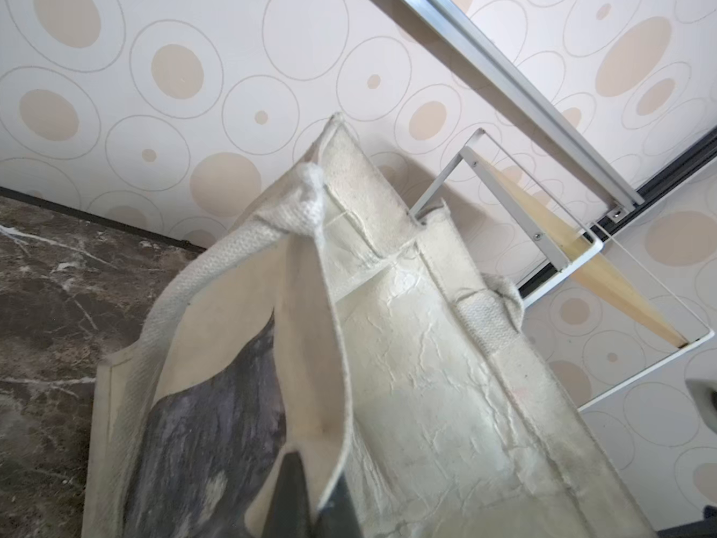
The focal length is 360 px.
Question: which is deeper the surface at (x=547, y=86) or the surface at (x=71, y=475)
Answer: surface at (x=547, y=86)

Question: I'm wondering how far the surface at (x=489, y=221) is from the surface at (x=439, y=254). (Unit: centimetres)
Answer: 56.3

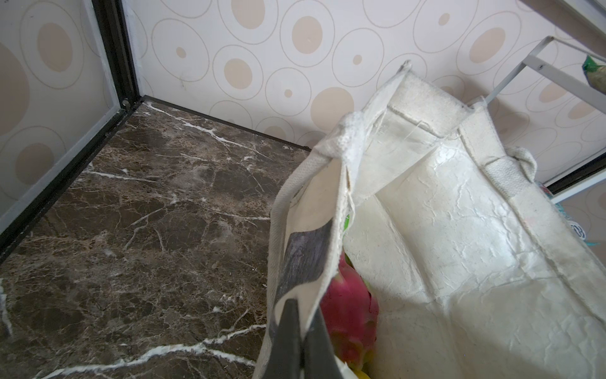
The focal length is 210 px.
Question: which is deeper the surface at (x=440, y=359) or the surface at (x=503, y=106)
Answer: surface at (x=503, y=106)

Question: I'm wondering how far the surface at (x=420, y=249) is from the surface at (x=491, y=180). (Unit: centimetres)
Answer: 10.9

